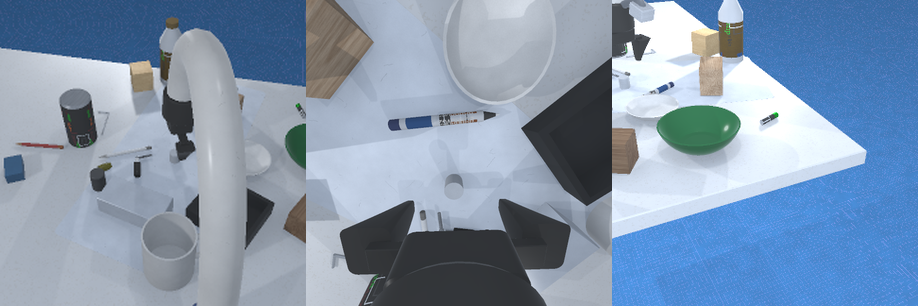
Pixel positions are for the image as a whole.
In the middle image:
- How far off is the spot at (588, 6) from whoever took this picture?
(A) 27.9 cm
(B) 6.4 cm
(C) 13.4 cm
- (C) 13.4 cm
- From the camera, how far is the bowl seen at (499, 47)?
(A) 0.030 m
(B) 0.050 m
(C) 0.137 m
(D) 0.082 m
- (C) 0.137 m
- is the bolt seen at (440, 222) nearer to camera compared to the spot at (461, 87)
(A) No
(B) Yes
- (A) No
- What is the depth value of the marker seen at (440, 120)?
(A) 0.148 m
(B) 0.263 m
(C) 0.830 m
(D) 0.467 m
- (A) 0.148 m
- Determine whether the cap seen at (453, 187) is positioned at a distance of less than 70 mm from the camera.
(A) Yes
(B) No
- (B) No
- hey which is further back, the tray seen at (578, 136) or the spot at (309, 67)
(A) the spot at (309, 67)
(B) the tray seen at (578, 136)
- (B) the tray seen at (578, 136)
